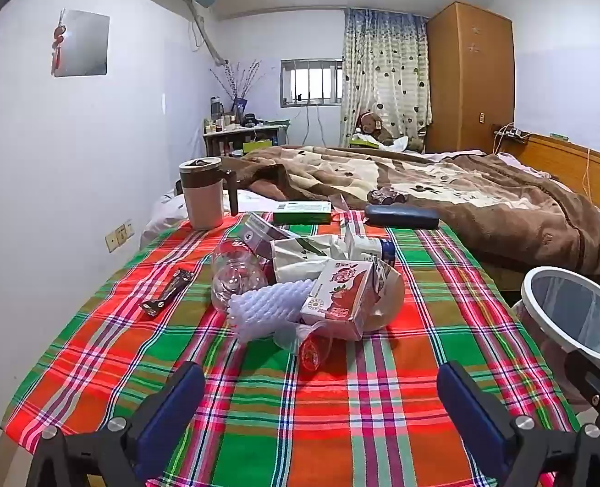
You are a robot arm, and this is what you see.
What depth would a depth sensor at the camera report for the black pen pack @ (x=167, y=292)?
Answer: The depth is 12.8 in.
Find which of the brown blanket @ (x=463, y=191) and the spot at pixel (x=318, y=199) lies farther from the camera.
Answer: the brown blanket @ (x=463, y=191)
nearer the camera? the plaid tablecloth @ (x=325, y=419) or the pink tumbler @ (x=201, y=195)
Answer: Looks like the plaid tablecloth.
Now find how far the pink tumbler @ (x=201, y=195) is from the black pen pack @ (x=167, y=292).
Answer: Roughly 9.6 in.
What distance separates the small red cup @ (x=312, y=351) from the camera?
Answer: 8.5 in, roughly.
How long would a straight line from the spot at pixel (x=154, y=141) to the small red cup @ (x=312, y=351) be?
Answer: It's about 74.9 in.
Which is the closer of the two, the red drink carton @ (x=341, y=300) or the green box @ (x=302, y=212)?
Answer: The red drink carton sits closer.
